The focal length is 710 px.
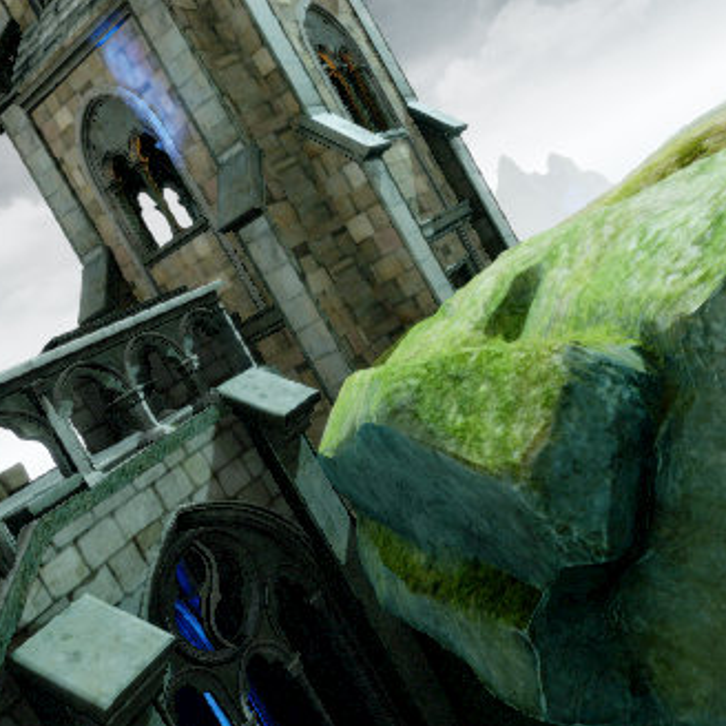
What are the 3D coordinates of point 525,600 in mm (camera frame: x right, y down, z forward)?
(1049, 1471, 4655)

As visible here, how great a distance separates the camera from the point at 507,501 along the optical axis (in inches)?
158

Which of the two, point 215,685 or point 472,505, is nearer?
point 472,505

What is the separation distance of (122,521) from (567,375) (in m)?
4.92

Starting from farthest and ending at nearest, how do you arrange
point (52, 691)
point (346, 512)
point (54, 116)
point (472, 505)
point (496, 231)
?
point (496, 231) → point (54, 116) → point (346, 512) → point (52, 691) → point (472, 505)

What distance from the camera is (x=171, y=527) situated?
25.0 ft

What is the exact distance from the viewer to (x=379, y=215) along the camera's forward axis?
12.1m

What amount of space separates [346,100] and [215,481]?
1204cm

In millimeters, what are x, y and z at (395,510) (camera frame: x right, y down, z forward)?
(292, 1174, 6075)

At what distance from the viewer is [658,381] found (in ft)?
13.8

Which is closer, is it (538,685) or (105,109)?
(538,685)

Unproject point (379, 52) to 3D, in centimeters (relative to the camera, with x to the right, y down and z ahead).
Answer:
(38, -705, 1522)

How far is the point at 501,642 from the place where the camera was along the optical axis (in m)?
4.83

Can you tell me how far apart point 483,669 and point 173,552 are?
3705mm

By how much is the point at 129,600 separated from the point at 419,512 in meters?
3.04

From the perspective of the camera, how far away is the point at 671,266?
14.3ft

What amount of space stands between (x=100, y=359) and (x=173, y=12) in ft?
22.9

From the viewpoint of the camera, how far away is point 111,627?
6.43 metres

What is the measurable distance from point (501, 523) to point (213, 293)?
582 cm

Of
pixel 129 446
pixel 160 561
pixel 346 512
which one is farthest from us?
pixel 346 512

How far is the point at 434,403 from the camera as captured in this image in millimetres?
4577

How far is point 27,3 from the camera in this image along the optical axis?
13966 mm

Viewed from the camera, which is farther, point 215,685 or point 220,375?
point 220,375
